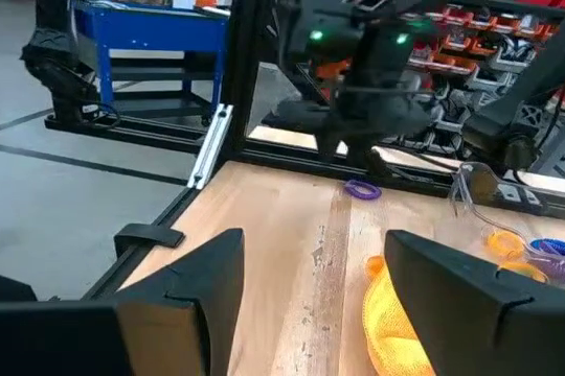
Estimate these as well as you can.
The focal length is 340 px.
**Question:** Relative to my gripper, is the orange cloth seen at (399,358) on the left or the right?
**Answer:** right

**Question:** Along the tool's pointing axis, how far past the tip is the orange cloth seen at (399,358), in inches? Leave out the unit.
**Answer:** 4.6

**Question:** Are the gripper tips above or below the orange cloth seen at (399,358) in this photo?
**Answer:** above

